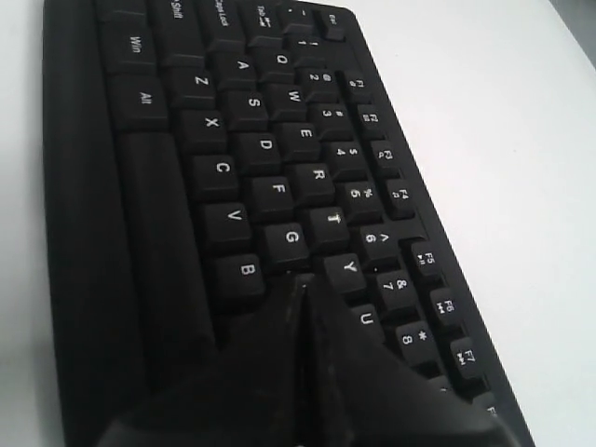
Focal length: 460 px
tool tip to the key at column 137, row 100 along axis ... 6.1 cm.
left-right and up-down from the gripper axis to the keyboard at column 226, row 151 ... Left 2.7 cm, then up 3.3 cm.
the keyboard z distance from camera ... 16.8 cm.
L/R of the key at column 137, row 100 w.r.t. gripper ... Left.
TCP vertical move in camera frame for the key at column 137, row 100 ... Up.
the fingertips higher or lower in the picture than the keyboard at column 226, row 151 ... Lower.
